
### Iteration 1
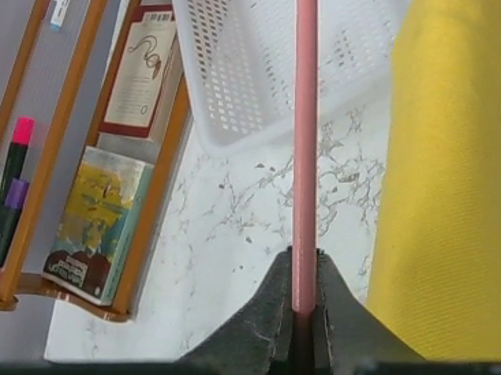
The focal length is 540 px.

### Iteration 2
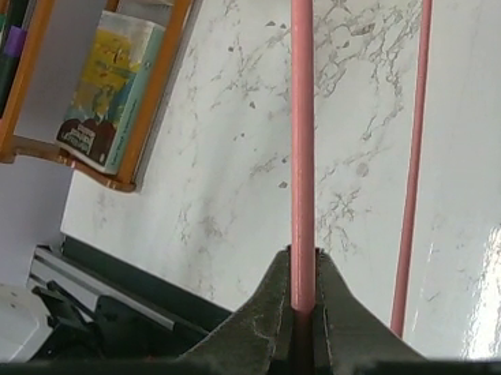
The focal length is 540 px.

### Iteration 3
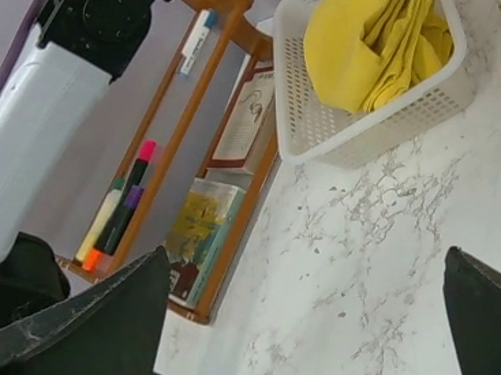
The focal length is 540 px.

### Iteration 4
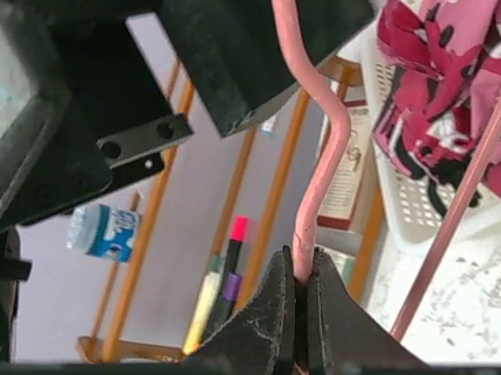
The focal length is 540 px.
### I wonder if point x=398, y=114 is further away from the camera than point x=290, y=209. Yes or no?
No

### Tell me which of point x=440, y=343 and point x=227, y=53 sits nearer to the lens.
Point x=227, y=53

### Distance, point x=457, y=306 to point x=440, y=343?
Approx. 47mm

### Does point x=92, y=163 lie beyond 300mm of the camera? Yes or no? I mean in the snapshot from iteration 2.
Yes

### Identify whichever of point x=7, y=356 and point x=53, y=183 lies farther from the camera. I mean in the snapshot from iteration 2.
Point x=53, y=183

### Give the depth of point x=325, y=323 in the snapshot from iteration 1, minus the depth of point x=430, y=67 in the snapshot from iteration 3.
-497mm

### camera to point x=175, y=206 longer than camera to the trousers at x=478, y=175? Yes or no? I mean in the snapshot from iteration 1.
Yes

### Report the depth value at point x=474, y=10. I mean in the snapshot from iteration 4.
Approx. 377mm

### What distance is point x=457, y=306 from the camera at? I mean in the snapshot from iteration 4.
Approx. 574mm

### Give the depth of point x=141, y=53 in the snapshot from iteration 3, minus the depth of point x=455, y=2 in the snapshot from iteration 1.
787mm

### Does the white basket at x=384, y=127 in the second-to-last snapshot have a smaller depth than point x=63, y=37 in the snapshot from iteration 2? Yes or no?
Yes

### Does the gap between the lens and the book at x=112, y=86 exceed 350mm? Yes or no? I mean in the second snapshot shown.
Yes

